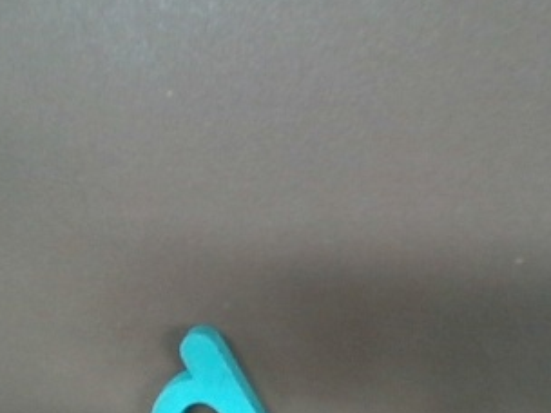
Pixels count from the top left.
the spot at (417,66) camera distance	6.0 inches
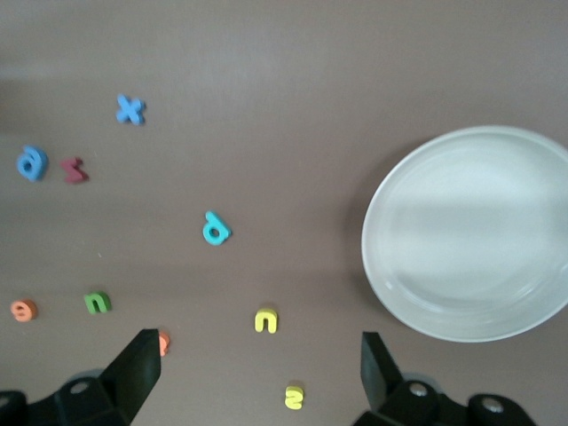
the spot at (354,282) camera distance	13.9 inches
